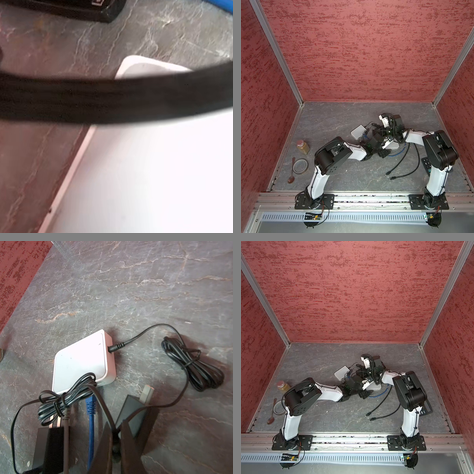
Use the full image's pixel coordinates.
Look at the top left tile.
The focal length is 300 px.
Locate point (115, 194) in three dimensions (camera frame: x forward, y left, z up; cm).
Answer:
(13.4, 0.0, -3.2)

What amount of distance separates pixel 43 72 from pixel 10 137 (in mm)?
40

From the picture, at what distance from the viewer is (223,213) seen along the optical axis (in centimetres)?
11.8

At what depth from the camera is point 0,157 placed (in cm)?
15.9

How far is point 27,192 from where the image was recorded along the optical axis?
0.147 meters

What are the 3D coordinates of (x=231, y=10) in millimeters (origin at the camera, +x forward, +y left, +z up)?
(161, -65, 56)

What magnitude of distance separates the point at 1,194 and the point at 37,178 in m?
0.018

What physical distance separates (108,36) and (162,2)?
3.8 cm

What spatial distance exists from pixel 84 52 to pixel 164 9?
0.176ft

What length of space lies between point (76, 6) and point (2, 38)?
53 mm

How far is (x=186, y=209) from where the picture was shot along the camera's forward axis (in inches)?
4.81

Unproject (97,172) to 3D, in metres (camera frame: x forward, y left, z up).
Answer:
(0.140, 0.008, -0.024)

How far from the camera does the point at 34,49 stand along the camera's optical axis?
187 millimetres

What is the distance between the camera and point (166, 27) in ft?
0.557

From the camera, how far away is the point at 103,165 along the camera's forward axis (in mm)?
141

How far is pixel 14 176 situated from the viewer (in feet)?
0.499

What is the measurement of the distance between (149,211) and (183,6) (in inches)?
4.45

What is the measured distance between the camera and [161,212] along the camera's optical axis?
125mm
